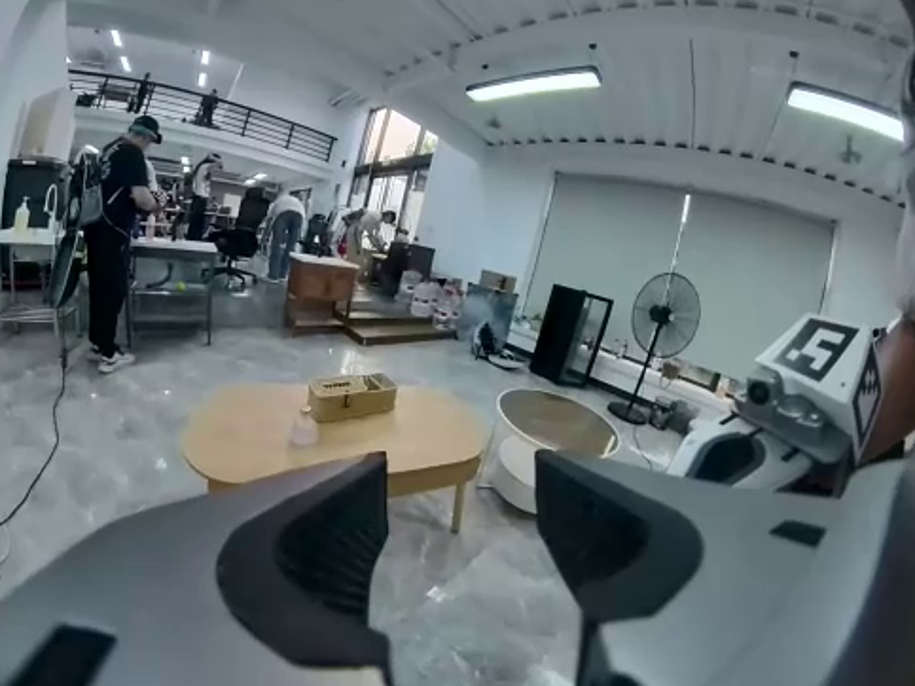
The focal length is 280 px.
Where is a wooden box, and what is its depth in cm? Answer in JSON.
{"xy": [351, 395], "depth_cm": 93.5}
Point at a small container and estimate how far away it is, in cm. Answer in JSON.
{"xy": [304, 429], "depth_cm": 76.9}
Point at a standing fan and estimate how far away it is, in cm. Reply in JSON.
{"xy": [665, 317], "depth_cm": 250.5}
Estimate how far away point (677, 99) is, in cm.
193.8
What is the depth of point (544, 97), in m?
2.69
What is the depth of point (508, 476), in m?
1.26
